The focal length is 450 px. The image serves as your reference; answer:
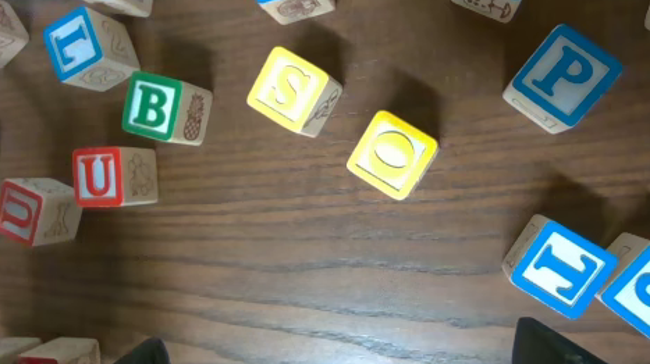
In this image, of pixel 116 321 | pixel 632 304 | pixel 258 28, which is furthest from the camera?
pixel 116 321

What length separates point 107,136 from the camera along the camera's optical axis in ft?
0.871

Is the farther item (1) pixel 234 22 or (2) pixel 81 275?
(2) pixel 81 275

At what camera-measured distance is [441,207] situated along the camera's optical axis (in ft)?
0.710

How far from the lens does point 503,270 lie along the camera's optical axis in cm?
20.9

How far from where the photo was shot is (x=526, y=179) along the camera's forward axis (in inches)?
8.12

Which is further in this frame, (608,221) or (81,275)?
(81,275)

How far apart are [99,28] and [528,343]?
0.794ft

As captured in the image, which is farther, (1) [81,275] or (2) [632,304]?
(1) [81,275]

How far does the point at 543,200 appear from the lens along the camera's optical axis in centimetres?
20.5

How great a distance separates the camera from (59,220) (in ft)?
0.840

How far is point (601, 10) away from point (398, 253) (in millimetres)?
141

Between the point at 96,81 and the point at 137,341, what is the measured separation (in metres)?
0.151

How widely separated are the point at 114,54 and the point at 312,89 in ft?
0.375

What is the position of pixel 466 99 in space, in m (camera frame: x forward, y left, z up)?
(0.213, -0.067, 0.039)

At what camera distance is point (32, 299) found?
0.282m

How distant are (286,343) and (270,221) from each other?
66 millimetres

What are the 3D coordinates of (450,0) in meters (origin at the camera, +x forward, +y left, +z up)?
(0.214, -0.059, 0.085)

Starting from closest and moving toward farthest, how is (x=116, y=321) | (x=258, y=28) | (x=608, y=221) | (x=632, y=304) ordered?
(x=632, y=304) → (x=608, y=221) → (x=258, y=28) → (x=116, y=321)

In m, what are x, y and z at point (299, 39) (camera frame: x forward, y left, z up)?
(0.234, 0.013, 0.073)

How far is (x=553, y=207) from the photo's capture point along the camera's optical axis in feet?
0.668

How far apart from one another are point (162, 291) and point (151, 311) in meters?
0.015

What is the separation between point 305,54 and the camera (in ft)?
0.765
